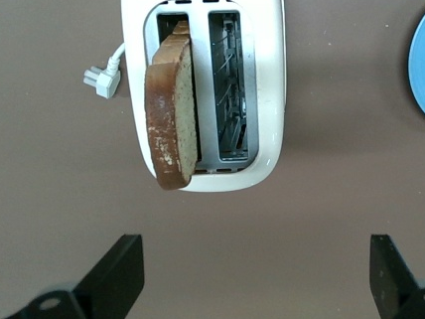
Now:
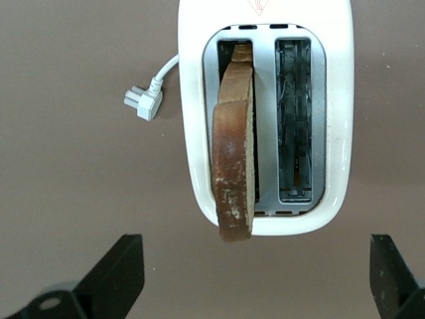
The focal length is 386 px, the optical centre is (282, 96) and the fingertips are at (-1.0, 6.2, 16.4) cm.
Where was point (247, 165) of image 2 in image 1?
[180, 119]
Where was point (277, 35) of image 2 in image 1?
[210, 8]
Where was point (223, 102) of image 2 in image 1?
[156, 64]
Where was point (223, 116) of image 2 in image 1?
[154, 74]
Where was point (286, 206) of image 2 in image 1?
[225, 164]
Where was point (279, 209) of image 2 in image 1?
[219, 167]
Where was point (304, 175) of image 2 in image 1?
[245, 139]
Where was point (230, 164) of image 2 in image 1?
[160, 115]
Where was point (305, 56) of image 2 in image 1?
[237, 28]
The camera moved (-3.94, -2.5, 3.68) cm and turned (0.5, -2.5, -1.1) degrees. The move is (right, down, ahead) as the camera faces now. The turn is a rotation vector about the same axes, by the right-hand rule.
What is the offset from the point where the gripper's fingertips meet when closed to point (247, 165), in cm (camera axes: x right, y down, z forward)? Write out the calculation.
Match in image 1: (180, 119)
Lens distortion: small
Corrected for the turn = (180, 119) rotated by (-0.5, 2.5, 1.1) degrees = (197, 120)
Disparity in x = 197 - 247 = -50 px
Pixels from centre = 197 - 282 = -85 px
Depth = (focal length × move right - pixels from centre × move ahead) / disparity = (386 × (-3.94) - (-85) × 3.68) / (-50) = (-1520.84 - (-312.8)) / (-50) = -1208.04 / (-50) = 24.2 cm
Right of the camera = (x - centre x) × depth / focal length = (247 - 282) × 24.2 / 386 = -2.2 cm
Down from the camera = (y - centre y) × depth / focal length = (165 - 96) × 24.2 / 386 = 4.3 cm
From the fingertips = (right, down, depth) - fingertips = (-2.2, 4.3, 24.2) - (-1.0, 6.2, 16.4) = (-1.2, -1.9, 7.8) cm
Would closing now pinch that exact spot? no
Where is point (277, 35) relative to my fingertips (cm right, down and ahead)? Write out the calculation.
Match in image 1: (210, 8)
Lens distortion: small
Corrected for the turn = (210, 8) rotated by (-0.5, 2.5, 1.1) degrees = (229, 11)
Disparity in x = 229 - 277 = -48 px
Pixels from centre = 229 - 282 = -53 px
Depth = (focal length × move right - pixels from centre × move ahead) / disparity = (386 × (-3.94) - (-53) × 3.68) / (-48) = (-1520.84 - (-195.04)) / (-48) = -1325.8 / (-48) = 27.6 cm
Right of the camera = (x - centre x) × depth / focal length = (277 - 282) × 27.6 / 386 = -0.4 cm
Down from the camera = (y - centre y) × depth / focal length = (35 - 96) × 27.6 / 386 = -4.4 cm
From the fingertips = (right, down, depth) - fingertips = (-0.4, -4.4, 27.6) - (-1.0, 6.2, 16.4) = (0.6, -10.6, 11.2) cm
Would closing now pinch that exact spot? no
